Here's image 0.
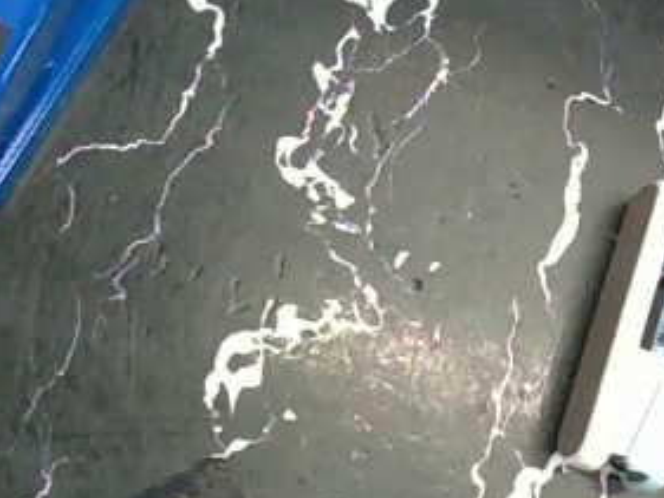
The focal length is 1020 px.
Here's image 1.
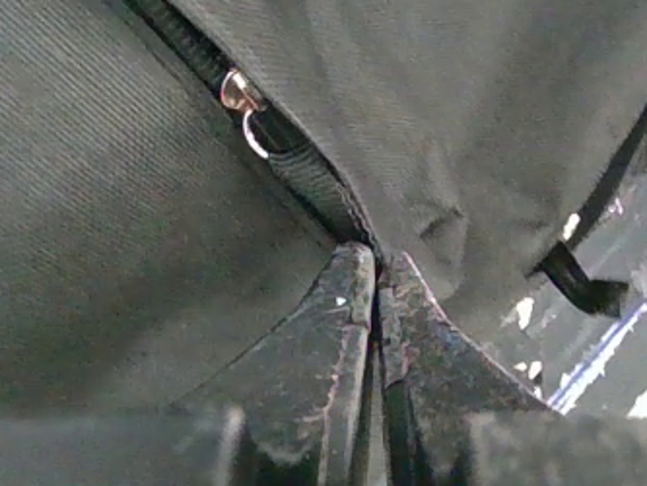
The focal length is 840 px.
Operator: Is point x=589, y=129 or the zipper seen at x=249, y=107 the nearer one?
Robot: The nearer one is the zipper seen at x=249, y=107.
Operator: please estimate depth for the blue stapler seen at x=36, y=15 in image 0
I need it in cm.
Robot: The camera is 30.9 cm from the blue stapler seen at x=36, y=15 in image 0.
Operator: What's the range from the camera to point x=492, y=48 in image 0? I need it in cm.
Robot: It's 37.5 cm away.
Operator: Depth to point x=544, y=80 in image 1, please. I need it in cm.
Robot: 22.5 cm from the camera.
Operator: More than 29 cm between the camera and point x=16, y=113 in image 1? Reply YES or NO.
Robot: NO
